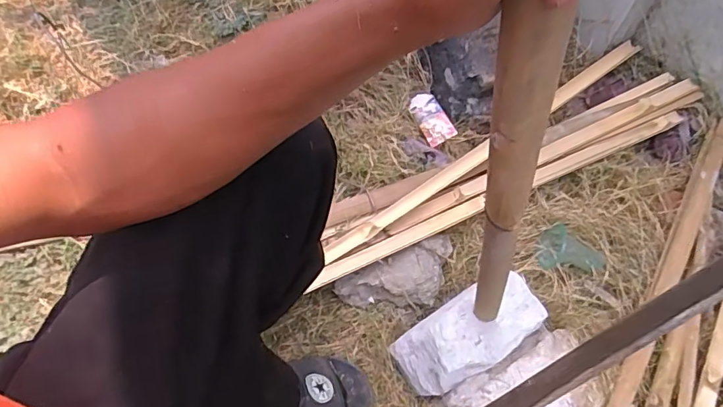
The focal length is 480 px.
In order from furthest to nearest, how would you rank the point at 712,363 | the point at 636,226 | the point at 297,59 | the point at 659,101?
the point at 659,101 > the point at 636,226 > the point at 712,363 > the point at 297,59

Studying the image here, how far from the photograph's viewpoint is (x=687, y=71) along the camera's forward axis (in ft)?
2.923

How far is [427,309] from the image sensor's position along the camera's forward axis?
74.0 cm

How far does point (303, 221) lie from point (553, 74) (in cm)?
19.8

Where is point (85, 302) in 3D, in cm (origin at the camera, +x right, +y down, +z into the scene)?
(-18.3, 6.6, 31.8)

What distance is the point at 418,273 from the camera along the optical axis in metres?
0.724

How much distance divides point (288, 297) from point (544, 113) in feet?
1.057

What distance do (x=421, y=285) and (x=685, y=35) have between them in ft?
2.195

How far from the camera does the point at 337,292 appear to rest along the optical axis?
0.739m

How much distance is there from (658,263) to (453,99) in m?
0.422

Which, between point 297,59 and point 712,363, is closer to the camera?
point 297,59

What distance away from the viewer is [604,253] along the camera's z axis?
76.3 centimetres

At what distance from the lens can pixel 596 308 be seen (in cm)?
72.0

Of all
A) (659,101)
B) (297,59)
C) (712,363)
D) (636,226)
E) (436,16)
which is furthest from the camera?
(659,101)

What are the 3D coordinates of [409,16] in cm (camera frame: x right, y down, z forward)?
(1.9, -7.3, 18.7)

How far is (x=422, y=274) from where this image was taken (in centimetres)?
71.8

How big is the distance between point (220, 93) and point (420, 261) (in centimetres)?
54.3

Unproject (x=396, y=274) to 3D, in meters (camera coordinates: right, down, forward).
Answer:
(0.054, 0.108, 0.734)

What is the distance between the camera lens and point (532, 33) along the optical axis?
0.633 ft

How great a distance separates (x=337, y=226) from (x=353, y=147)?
0.150 m

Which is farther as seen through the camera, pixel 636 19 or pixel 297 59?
pixel 636 19

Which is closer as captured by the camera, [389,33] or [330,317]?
[389,33]

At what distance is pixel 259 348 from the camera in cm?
61.3
